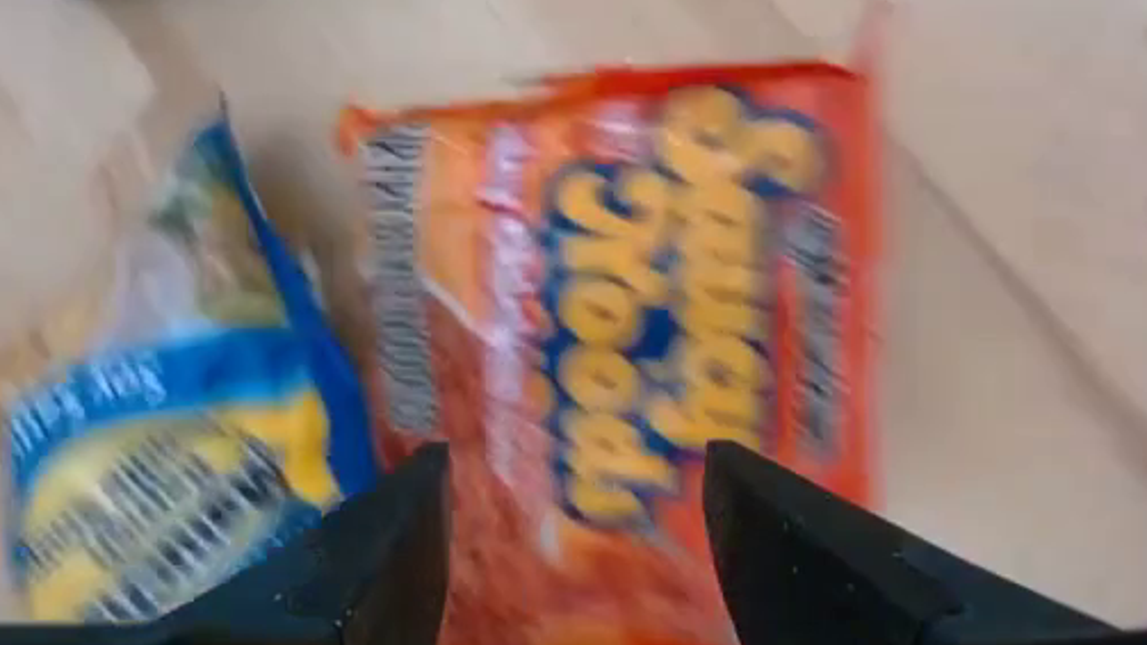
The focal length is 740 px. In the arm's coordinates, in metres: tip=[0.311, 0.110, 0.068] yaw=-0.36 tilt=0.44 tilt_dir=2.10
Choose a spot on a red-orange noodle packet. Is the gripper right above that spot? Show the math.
Red-orange noodle packet: at (623, 358)
Spot straight below the gripper: (657, 400)
Offset right in the image ≈ -0.008 m
Offset up in the image ≈ 0.009 m
Image right, in the arm's axes = (cos(yaw), sin(yaw)) = (cos(-0.36), sin(-0.36)) = (0.936, -0.352)
Image up, in the arm's axes = (-sin(yaw), cos(yaw)) = (0.352, 0.936)
Move = offset right · image right + offset up · image up = -0.008 · (0.936, -0.352) + 0.009 · (0.352, 0.936) = (-0.004, 0.011) m
Goal = tip + move = (0.311, 0.110) + (-0.004, 0.011) = (0.307, 0.121) m
Length of the move = √((-0.004)² + 0.011²) = 0.012 m
Lined up (within 0.02 m)? 0.012 < 0.02, so yes
